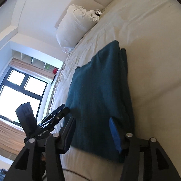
| distant one of pixel (70, 61), pixel (35, 102) | Pixel (35, 102). |
| pixel (46, 139)/pixel (134, 117) farther from lens | Pixel (134, 117). |
| pixel (38, 106)/pixel (154, 95) closer to camera | Pixel (154, 95). |
| 3D dist pixel (38, 106) to pixel (154, 95) | 294 cm. |
| measured depth of pixel (38, 60) | 239 cm. |
| point-to-point distance pixel (134, 117)–pixel (70, 61) | 96 cm. |
